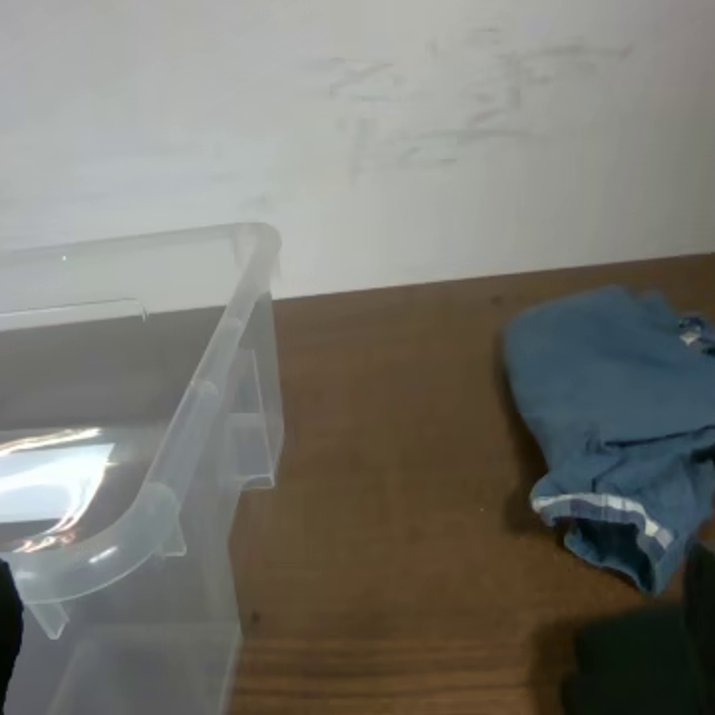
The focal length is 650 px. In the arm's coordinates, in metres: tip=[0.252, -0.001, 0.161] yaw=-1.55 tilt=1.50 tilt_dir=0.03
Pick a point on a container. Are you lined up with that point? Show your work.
Container: pixel (8, 406)
Where the gripper would land if lowered vertically: below the picture
Gap right in the picture ~ -0.246 m
Gap up in the picture ~ 0.313 m
Picture right, in the arm's axes = (cos(yaw), sin(yaw)) = (cos(-1.55), sin(-1.55)) = (0.021, -1.000)
Picture up, in the arm's axes = (-sin(yaw), cos(yaw)) = (1.000, 0.021)
Move = gap right * picture right + gap up * picture up = -0.246 * (0.021, -1.000) + 0.313 * (1.000, 0.021) = (0.308, 0.253) m
Target = tip + move = (0.252, -0.001) + (0.308, 0.253) = (0.560, 0.252) m
Length of the move = sqrt(0.308**2 + 0.253**2) = 0.399 m
Lined up (within 0.02 m)? 0.399 >= 0.02, so no
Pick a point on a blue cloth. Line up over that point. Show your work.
Blue cloth: pixel (632, 398)
Where the gripper would land if lowered vertically: below the picture
Gap right in the picture ~ 0.158 m
Gap up in the picture ~ 0.248 m
Picture right, in the arm's axes = (cos(yaw), sin(yaw)) = (cos(-1.55), sin(-1.55)) = (0.021, -1.000)
Picture up, in the arm's axes = (-sin(yaw), cos(yaw)) = (1.000, 0.021)
Move = gap right * picture right + gap up * picture up = 0.158 * (0.021, -1.000) + 0.248 * (1.000, 0.021) = (0.251, -0.153) m
Target = tip + move = (0.252, -0.001) + (0.251, -0.153) = (0.503, -0.154) m
Length of the move = sqrt(0.251**2 + (-0.153)**2) = 0.294 m
Already lined up (within 0.02 m)? 0.294 >= 0.02, so no
